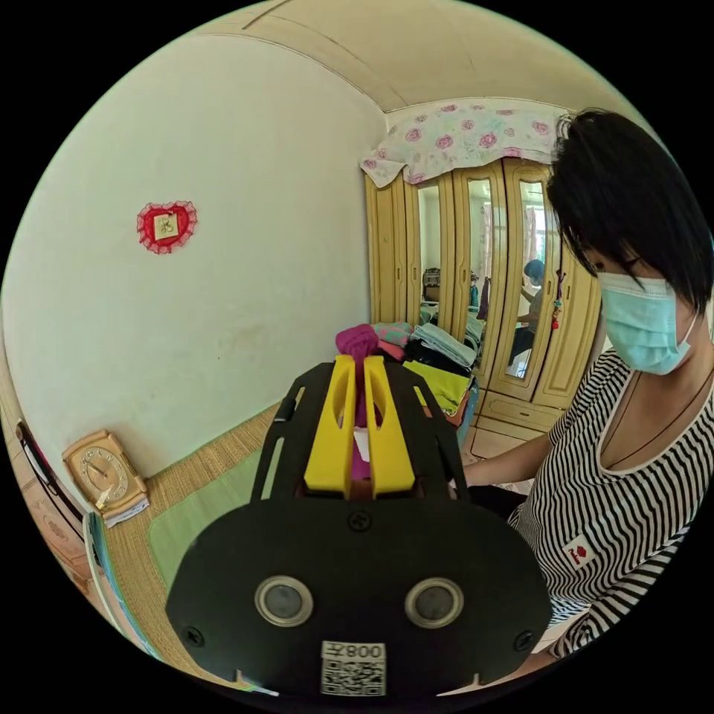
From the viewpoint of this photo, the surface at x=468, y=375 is 1.317 meters away.
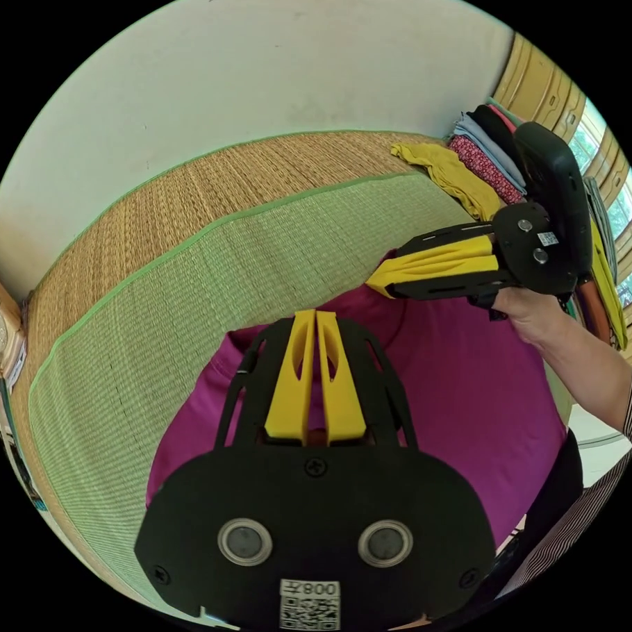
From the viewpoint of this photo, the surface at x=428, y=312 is 0.255 meters away.
